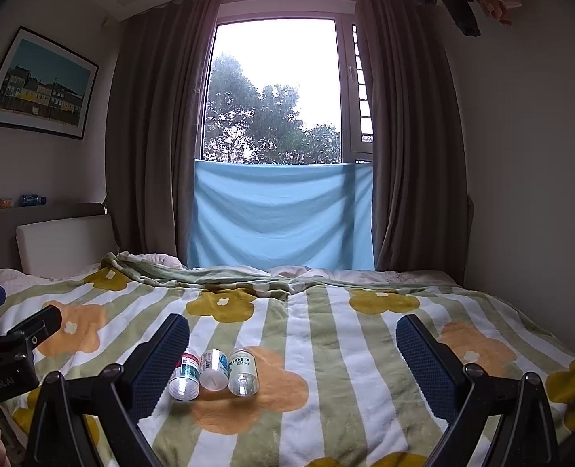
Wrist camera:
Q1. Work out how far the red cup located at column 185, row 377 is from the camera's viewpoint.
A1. ~38 cm

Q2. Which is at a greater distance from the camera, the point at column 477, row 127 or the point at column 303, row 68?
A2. the point at column 303, row 68

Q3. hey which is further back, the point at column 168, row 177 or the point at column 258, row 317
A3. the point at column 168, row 177

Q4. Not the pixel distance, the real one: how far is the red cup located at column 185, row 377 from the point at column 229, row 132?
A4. ~136 cm

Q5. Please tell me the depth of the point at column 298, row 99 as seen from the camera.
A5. ~138 cm

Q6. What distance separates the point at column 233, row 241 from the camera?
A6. ~142 cm

